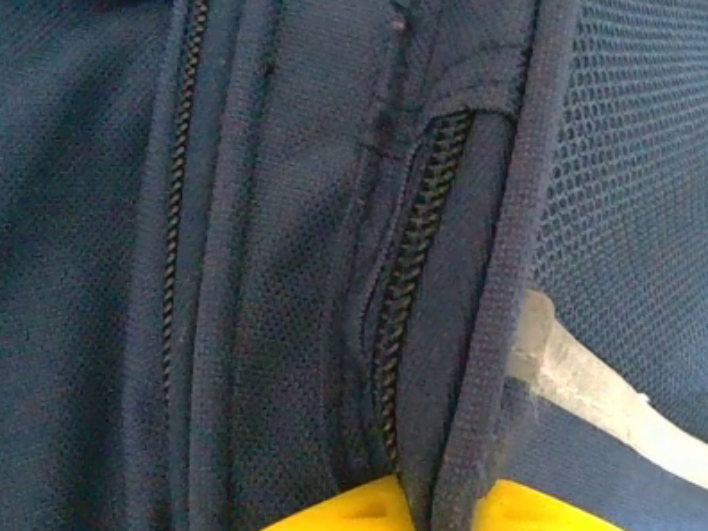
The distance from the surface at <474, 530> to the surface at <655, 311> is 69 mm.
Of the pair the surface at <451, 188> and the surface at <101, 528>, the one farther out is the surface at <101, 528>.
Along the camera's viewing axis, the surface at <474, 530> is 73 mm out.
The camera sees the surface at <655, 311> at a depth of 124 mm.
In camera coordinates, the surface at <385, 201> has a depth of 91 mm.
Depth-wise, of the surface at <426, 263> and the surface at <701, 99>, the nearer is the surface at <426, 263>.
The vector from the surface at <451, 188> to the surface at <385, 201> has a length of 15 mm.
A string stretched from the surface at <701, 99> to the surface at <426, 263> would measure 87 mm.
